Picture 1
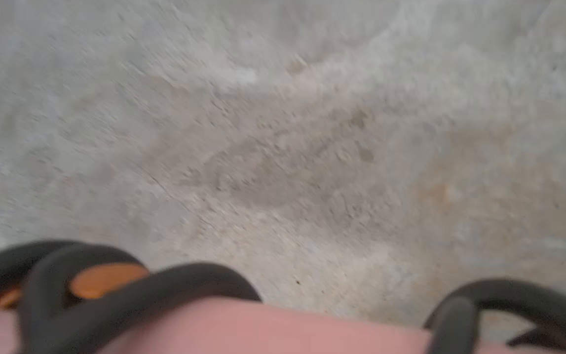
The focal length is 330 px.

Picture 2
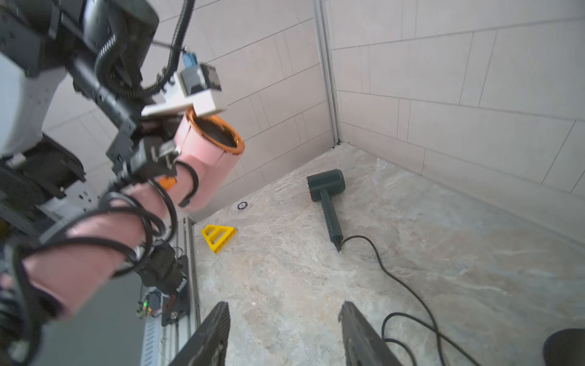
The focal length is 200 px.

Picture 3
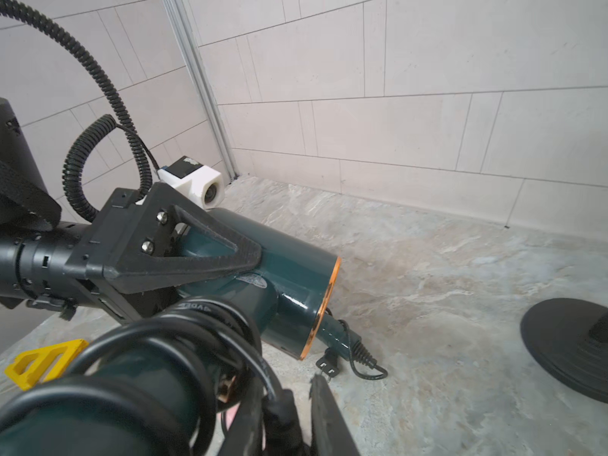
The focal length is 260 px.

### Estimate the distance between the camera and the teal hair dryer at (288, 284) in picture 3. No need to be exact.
16 centimetres

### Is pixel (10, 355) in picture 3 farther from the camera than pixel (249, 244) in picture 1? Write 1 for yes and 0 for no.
1

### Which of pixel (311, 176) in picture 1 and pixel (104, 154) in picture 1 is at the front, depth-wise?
pixel (311, 176) in picture 1

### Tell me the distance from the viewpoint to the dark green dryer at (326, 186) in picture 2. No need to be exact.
64 centimetres

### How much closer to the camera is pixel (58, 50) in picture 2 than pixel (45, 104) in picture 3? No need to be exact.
26 centimetres

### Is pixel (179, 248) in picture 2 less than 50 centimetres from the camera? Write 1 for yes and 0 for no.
0

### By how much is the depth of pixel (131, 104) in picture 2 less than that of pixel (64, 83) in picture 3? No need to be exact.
27 centimetres

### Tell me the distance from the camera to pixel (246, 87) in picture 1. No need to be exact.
16 centimetres

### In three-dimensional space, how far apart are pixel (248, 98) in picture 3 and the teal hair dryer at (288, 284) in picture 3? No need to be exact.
65 centimetres

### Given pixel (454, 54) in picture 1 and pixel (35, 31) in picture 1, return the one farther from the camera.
pixel (35, 31) in picture 1

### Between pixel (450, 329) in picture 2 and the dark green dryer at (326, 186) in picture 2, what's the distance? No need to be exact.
40 centimetres

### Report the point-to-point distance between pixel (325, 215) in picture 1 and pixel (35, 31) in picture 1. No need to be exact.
20 centimetres

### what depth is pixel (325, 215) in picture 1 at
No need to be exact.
13 centimetres

